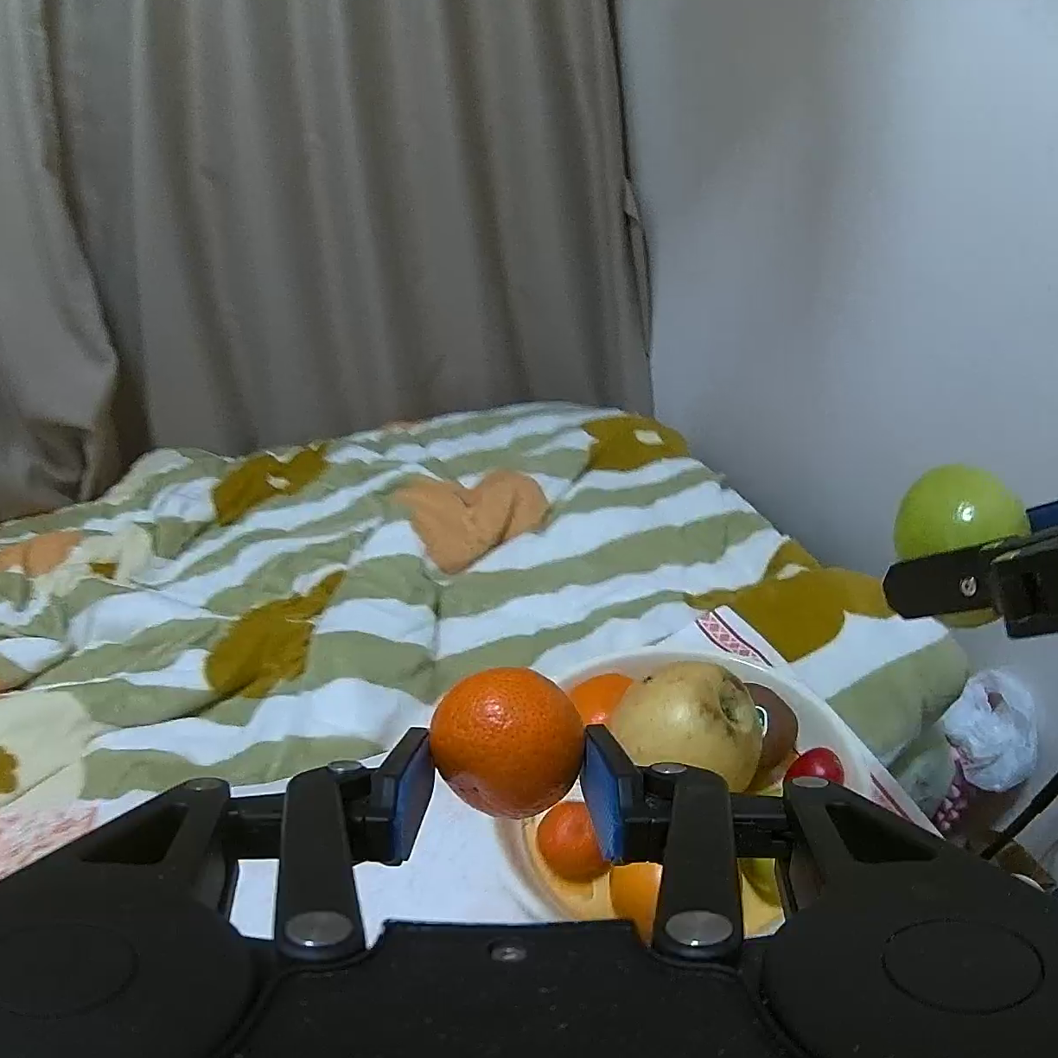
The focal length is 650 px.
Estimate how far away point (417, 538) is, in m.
0.82
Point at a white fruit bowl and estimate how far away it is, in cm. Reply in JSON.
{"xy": [836, 728], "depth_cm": 31.4}
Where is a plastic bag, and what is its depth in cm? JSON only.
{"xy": [991, 728], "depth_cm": 63.0}
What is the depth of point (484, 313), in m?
1.30
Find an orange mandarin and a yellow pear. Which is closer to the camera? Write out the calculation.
Orange mandarin: pixel (505, 742), depth ≈ 13.4 cm
Yellow pear: pixel (687, 723), depth ≈ 25.4 cm
Compare the depths: 13.4 < 25.4
Answer: orange mandarin
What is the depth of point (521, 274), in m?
1.29
